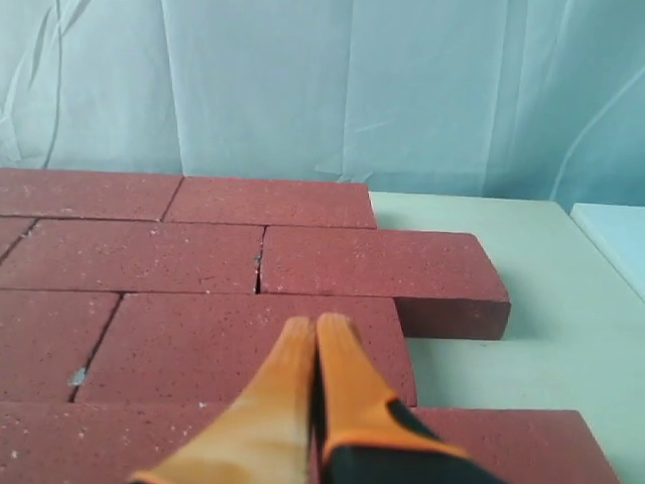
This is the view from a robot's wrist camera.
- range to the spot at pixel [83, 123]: 74 cm.
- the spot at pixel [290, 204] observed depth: 59 cm.
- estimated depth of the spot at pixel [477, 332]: 47 cm.
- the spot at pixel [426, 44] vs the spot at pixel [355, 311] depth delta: 24 cm.
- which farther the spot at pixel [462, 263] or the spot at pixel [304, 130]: The spot at pixel [304, 130].
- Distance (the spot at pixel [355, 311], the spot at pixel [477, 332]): 13 cm.
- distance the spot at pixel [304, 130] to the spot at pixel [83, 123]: 33 cm.
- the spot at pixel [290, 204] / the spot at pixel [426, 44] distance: 29 cm.
